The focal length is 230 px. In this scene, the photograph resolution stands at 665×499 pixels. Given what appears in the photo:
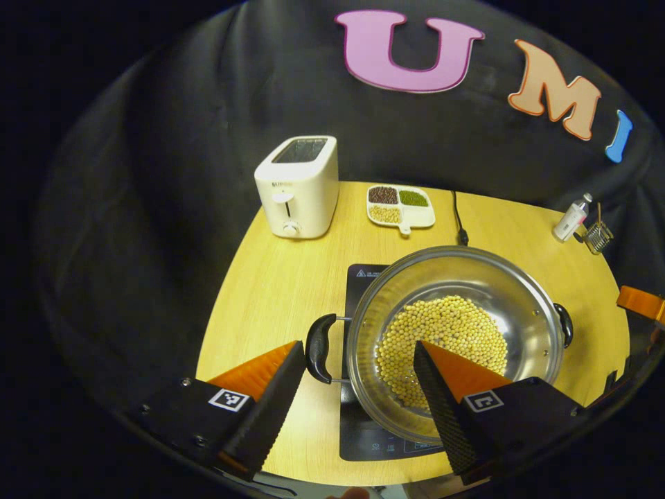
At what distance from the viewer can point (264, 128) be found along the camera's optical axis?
0.457 m

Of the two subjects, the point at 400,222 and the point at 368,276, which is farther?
the point at 400,222

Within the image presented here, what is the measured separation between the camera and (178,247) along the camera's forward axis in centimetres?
51.7

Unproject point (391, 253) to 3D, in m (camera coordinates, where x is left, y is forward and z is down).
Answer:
(-0.110, 0.405, 0.008)

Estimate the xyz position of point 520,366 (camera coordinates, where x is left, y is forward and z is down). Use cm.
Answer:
(-24.7, 17.4, 18.3)

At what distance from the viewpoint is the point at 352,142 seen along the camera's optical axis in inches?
18.52

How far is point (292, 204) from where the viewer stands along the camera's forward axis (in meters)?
0.357

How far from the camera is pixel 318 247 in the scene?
419 millimetres

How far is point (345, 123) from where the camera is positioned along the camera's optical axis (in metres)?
0.429

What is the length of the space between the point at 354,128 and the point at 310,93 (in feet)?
0.472

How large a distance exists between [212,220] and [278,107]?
0.410 meters

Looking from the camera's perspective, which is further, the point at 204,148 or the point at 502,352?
the point at 204,148

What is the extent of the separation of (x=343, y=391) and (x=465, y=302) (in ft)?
0.693

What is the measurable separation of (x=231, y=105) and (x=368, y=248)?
52.1 centimetres

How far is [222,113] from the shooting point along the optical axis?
40.9 cm

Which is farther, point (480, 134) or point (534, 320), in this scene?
point (480, 134)

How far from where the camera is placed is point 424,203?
0.489 metres

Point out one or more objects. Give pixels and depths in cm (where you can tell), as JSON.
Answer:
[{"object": "wooden table", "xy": [263, 291], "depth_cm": 35.6}, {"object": "black induction cooktop", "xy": [360, 437]}, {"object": "white toaster", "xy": [298, 187], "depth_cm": 33.5}]
